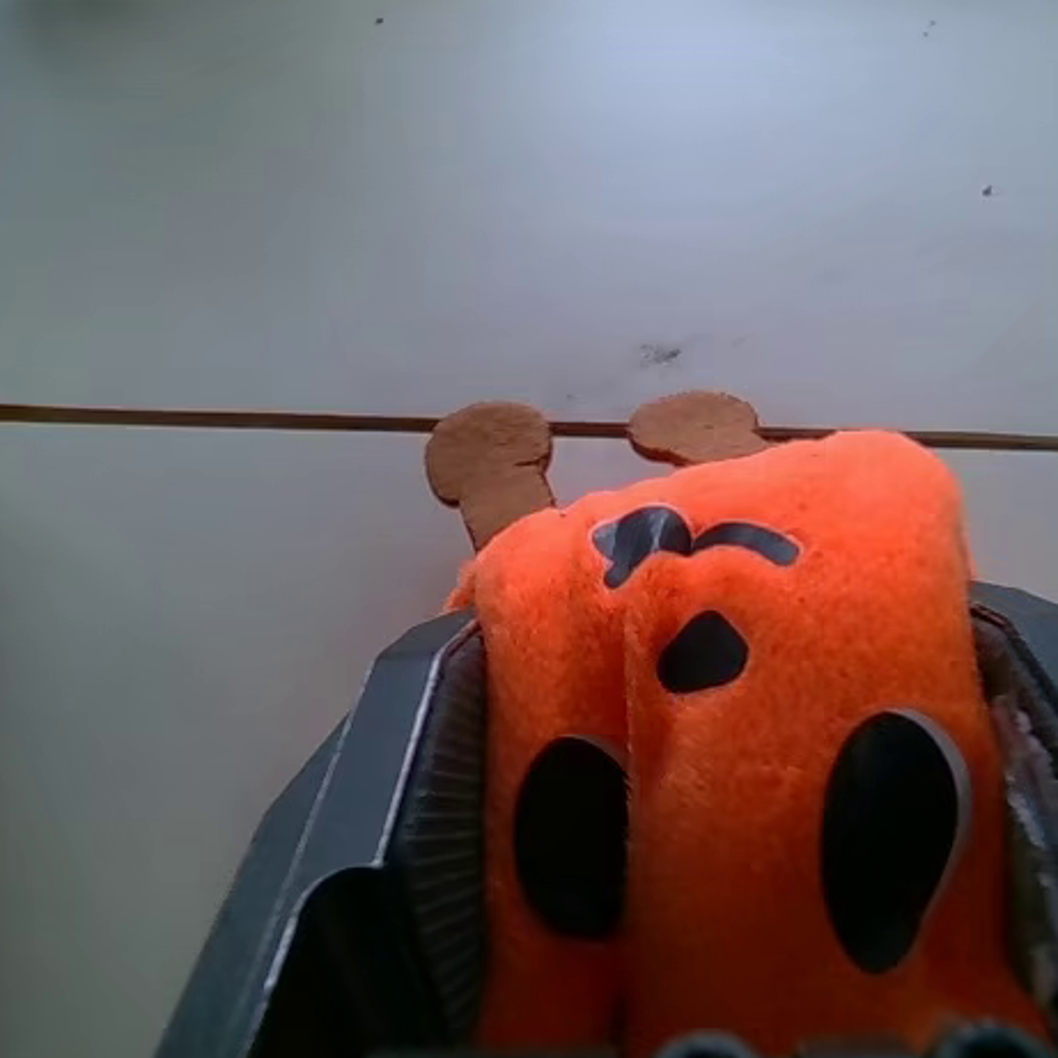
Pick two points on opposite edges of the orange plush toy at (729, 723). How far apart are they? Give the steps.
Real span ≈ 4.3 cm
Edge pixels: (490, 745), (984, 700)
Span in pixels = √((984 − 490)² + (745 − 700)²) = 496 px
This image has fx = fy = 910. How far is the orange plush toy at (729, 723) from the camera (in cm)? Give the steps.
Distance = focal length × real span ÷ span in pixels = 910 × 4.3 ÷ 496 = 7.9 cm
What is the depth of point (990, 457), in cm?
12.9
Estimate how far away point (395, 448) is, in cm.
13.4
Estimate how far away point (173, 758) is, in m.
0.107
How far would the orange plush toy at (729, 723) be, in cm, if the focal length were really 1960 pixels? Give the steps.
Distance = focal length × real span ÷ span in pixels = 1960 × 4.3 ÷ 496 = 17.0 cm
